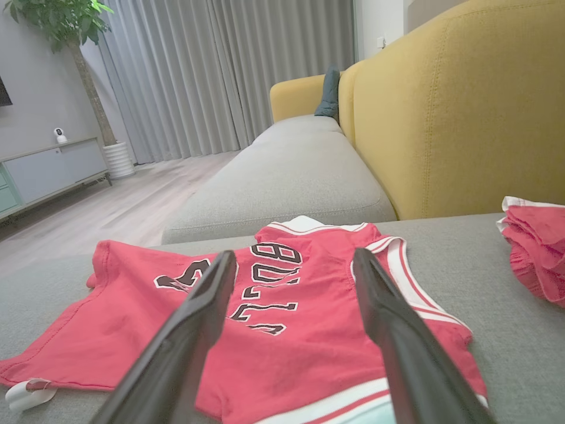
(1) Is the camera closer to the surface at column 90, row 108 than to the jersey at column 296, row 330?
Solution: No
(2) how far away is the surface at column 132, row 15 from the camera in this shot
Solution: 3.45 meters
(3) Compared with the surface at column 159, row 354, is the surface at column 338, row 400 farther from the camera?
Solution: Yes
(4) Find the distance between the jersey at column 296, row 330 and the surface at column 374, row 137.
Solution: 0.79 meters
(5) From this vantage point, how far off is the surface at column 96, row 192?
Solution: 2.86 meters
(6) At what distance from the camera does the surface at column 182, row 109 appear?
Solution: 3.78 meters
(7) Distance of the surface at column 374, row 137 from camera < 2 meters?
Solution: Yes
